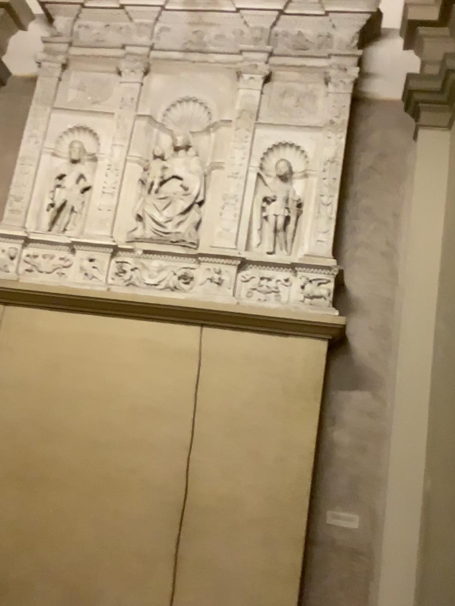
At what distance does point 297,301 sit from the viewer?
12.3ft

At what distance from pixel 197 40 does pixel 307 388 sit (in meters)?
2.42

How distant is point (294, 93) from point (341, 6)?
2.02ft

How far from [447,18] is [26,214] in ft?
9.29

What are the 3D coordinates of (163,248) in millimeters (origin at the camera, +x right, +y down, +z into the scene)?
(-380, -324, 3954)

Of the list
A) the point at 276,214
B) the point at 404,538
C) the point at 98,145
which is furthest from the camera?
the point at 98,145

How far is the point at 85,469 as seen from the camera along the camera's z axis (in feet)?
11.9

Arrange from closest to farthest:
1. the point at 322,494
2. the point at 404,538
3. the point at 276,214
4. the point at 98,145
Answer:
1. the point at 404,538
2. the point at 322,494
3. the point at 276,214
4. the point at 98,145

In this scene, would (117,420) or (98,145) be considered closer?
(117,420)

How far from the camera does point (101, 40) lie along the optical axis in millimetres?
4468

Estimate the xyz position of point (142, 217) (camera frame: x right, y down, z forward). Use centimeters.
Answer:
(-52, -52, 405)

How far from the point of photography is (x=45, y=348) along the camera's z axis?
385 cm

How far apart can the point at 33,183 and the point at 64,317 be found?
96 centimetres

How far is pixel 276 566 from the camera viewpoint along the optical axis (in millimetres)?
3333

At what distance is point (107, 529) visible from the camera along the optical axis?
3503 mm

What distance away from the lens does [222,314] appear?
3716 millimetres

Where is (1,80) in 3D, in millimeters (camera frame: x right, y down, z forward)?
(-1565, -1543, 4626)

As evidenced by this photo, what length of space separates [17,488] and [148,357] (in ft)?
3.30

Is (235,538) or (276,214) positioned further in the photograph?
(276,214)

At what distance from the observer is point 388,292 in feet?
12.8

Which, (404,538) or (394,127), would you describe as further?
(394,127)

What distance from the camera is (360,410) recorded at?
3.72 m

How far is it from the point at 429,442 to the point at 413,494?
0.30 meters
